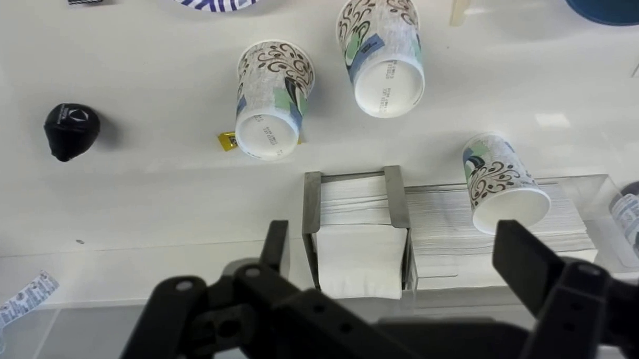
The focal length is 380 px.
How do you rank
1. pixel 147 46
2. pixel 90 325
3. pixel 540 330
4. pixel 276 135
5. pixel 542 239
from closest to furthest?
pixel 540 330 → pixel 276 135 → pixel 147 46 → pixel 542 239 → pixel 90 325

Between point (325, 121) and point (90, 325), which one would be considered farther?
point (90, 325)

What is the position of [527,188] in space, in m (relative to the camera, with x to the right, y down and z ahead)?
(0.226, 0.010, 0.416)

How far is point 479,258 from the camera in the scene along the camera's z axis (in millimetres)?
501

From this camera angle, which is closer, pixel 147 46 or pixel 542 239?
pixel 147 46

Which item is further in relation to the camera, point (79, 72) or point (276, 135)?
point (79, 72)

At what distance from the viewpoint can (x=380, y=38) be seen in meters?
0.331

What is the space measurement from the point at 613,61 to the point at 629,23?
0.113 m

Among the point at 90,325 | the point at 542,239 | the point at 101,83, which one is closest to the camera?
the point at 101,83

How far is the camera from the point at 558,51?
1.371ft

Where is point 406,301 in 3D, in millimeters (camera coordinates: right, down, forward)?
(136, 191, 594)

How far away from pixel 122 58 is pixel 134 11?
0.061 m

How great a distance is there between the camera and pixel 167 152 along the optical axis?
533 millimetres

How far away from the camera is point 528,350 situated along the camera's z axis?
7.5cm

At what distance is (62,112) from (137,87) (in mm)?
90

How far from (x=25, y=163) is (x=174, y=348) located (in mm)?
609

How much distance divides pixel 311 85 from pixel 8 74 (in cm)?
35.0

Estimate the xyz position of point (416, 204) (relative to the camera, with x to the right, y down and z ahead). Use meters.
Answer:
(0.143, 0.036, 0.563)

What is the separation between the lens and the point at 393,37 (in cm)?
32.9

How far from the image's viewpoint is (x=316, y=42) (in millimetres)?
413

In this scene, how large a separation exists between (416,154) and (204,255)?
41.3 cm

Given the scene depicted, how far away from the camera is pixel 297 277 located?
63.6 cm

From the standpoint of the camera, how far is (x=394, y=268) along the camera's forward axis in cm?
55.5
